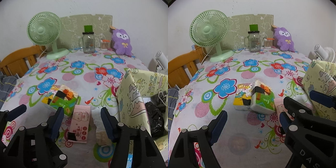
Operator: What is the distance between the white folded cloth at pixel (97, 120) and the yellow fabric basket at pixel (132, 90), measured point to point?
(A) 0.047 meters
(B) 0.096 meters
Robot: B
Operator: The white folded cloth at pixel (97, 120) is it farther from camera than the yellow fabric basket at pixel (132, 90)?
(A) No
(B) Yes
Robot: B
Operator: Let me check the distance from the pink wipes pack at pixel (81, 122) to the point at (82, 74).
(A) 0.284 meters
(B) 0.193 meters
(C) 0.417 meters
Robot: B
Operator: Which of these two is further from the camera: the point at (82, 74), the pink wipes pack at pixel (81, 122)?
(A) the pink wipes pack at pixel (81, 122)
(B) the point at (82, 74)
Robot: B
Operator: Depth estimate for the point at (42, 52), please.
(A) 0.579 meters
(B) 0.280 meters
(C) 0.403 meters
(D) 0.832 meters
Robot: A
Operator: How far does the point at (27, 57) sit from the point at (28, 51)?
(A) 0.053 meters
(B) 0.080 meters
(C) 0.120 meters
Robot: B
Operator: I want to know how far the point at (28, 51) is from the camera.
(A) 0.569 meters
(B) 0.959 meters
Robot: A
